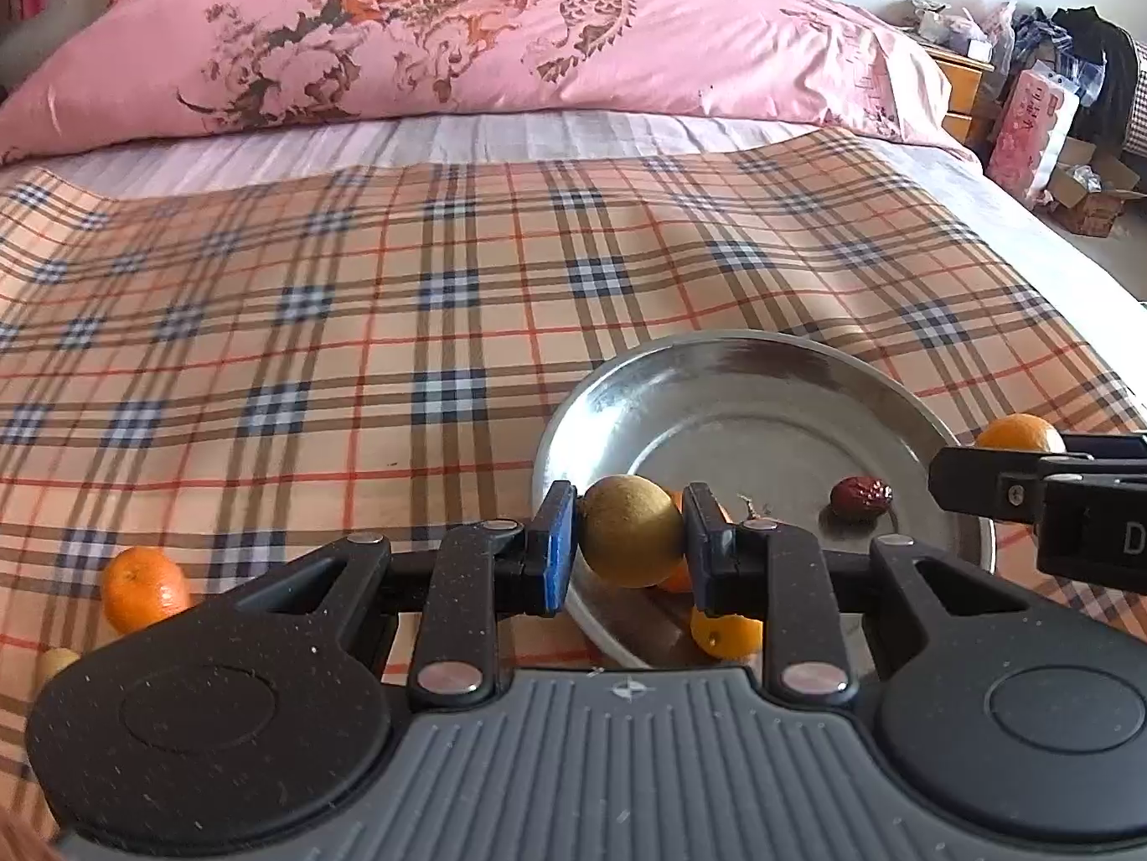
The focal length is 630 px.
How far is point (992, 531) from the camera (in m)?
0.244
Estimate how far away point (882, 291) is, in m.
0.401
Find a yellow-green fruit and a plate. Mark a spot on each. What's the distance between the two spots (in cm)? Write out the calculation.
Yellow-green fruit: pixel (630, 517), depth ≈ 13.4 cm
Plate: pixel (770, 418), depth ≈ 32.6 cm
Gap across the image ≈ 7.2 cm
Depth gap = 32.6 - 13.4 = 19.2 cm
Distance = √(gap across the image² + depth gap²) = √(7.2² + 19.2²) = 20.5 cm
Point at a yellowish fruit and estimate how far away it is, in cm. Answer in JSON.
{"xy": [1021, 430], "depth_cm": 15.4}
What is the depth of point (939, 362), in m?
0.347
